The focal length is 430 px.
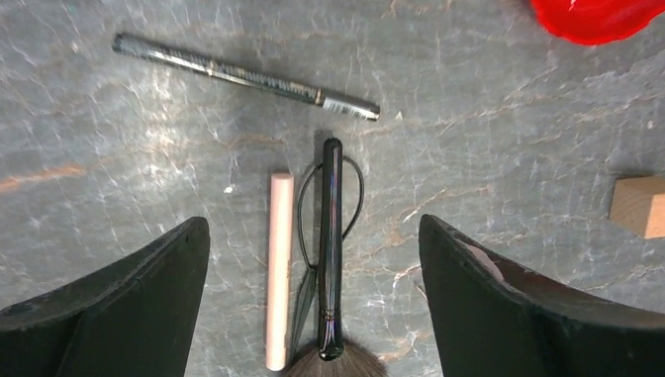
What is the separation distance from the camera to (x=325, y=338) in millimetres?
278

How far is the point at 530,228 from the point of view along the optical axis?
0.289 metres

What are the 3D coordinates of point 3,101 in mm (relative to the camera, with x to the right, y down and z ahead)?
(-168, -44, 209)

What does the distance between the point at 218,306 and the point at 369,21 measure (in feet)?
0.630

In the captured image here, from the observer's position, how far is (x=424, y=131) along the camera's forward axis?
9.98 inches

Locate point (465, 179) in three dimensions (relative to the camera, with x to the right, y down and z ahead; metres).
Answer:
(0.082, -0.006, 0.268)

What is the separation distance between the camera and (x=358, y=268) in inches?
10.89

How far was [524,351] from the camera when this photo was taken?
7.6 centimetres

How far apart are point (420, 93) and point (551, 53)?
8.2 centimetres

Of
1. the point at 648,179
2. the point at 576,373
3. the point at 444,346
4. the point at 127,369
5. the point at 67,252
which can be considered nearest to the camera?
the point at 576,373

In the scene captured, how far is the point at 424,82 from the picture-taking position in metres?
0.244

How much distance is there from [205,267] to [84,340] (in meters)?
0.074

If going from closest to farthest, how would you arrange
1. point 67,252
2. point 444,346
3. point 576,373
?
point 576,373 < point 444,346 < point 67,252

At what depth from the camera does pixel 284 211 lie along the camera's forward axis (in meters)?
0.242

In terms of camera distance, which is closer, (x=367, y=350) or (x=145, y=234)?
(x=145, y=234)

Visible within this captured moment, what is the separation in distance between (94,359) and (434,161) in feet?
0.721

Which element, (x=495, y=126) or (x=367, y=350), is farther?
(x=367, y=350)

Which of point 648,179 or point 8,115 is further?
point 648,179

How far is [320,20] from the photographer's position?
0.731 feet

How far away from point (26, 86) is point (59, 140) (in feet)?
0.100

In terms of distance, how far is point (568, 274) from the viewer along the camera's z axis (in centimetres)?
30.7

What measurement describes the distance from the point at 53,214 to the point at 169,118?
0.086 metres

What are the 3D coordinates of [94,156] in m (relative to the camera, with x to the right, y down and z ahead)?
(-0.129, -0.017, 0.226)
